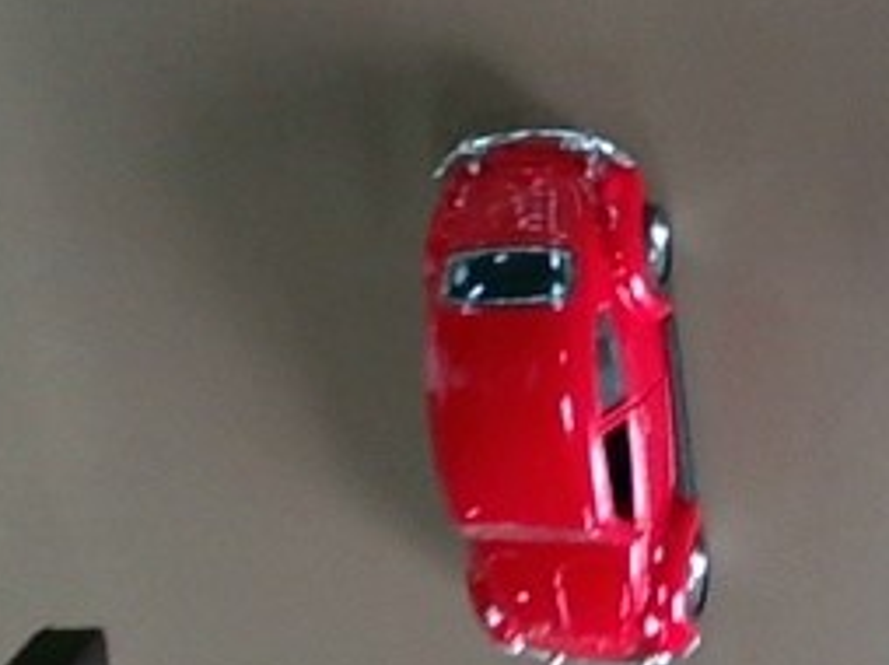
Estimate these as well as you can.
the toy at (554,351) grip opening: 4.9 cm
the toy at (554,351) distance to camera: 23.8 cm
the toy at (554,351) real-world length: 10.4 cm
